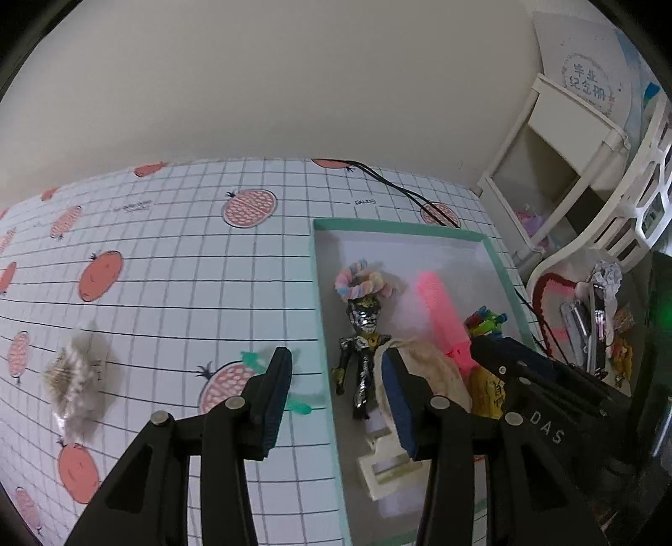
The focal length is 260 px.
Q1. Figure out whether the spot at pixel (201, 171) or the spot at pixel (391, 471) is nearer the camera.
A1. The spot at pixel (391, 471)

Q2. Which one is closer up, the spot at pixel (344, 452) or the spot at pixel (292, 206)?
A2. The spot at pixel (344, 452)

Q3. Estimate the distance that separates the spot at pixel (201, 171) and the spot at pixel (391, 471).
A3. 398 millimetres

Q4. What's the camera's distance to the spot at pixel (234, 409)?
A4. 73 millimetres

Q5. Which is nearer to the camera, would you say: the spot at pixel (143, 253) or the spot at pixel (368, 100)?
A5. The spot at pixel (143, 253)

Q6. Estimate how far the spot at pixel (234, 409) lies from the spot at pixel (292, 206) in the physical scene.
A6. 256 millimetres

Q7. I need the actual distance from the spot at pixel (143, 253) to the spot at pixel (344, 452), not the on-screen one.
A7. 276 millimetres

